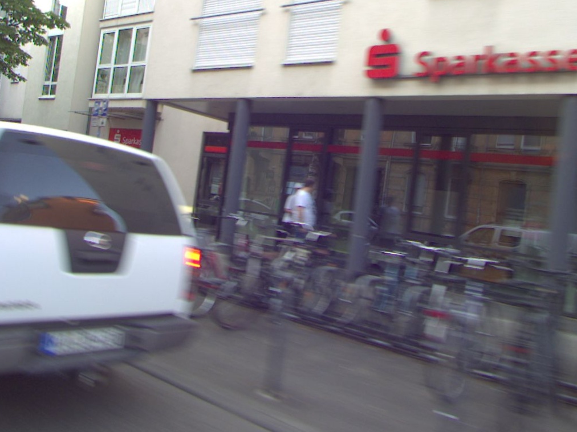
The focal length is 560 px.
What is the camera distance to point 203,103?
507 inches

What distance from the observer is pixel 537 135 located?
979cm

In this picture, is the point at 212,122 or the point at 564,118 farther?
the point at 212,122

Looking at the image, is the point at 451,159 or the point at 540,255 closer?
the point at 540,255

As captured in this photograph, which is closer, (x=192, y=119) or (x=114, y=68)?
(x=192, y=119)

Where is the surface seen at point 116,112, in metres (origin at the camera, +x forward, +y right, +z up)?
(19.88, -6.16, 3.57)

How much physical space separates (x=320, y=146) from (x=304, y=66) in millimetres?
2282

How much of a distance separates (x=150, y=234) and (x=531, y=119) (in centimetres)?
809

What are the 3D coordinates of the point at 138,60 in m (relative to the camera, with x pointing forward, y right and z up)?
(18.89, -5.13, 5.14)

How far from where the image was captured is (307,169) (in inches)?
547

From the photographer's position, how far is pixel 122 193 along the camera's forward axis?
13.5ft

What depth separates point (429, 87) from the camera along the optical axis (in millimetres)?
9141

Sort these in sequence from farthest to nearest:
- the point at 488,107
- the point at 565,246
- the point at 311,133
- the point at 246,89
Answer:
the point at 311,133
the point at 246,89
the point at 488,107
the point at 565,246

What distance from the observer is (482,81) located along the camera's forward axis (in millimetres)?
8604

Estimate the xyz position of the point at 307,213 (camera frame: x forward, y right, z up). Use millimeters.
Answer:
(10504, 342, 51)

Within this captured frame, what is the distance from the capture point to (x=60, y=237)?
10.4 ft

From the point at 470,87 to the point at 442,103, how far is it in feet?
2.98

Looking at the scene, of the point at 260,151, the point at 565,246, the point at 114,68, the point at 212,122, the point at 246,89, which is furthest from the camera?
the point at 114,68

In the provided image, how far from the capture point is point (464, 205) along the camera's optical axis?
34.0ft

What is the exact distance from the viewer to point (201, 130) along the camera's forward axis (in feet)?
57.3

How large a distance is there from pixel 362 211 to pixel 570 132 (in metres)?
3.44

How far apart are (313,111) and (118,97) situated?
9.63 metres

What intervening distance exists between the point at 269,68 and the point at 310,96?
122 centimetres
